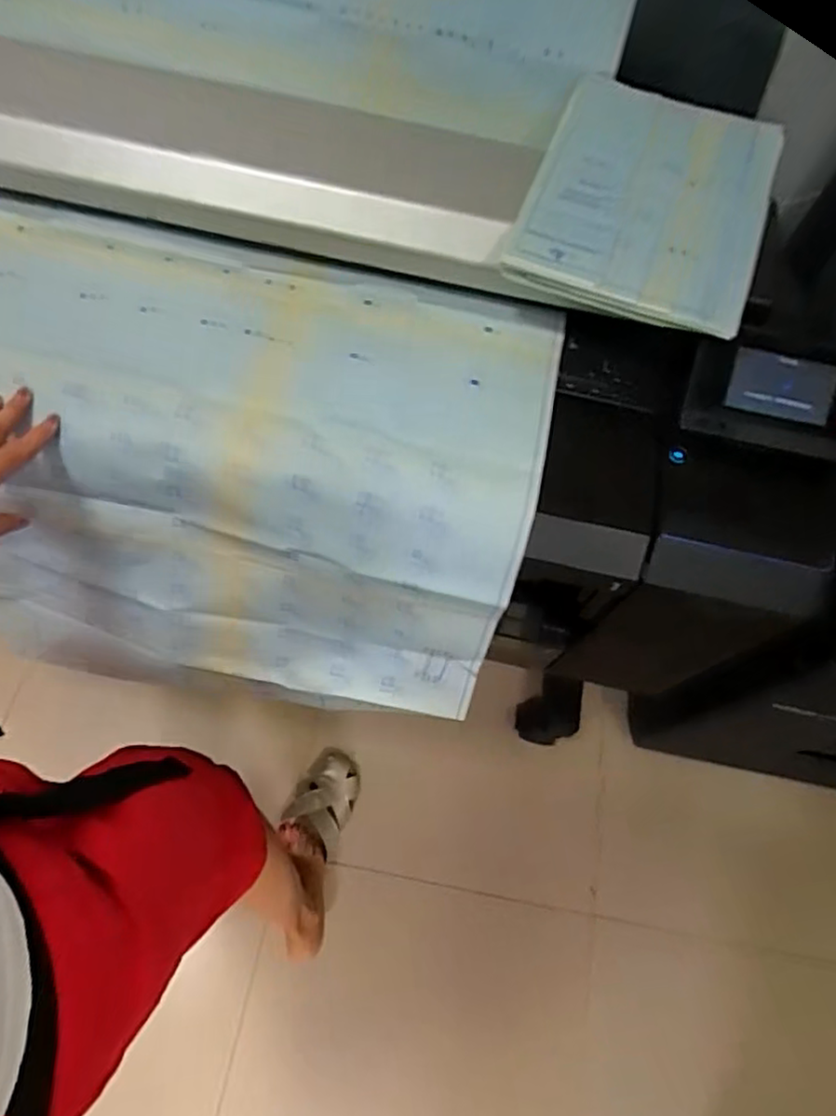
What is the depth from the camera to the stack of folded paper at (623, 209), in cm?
61.2
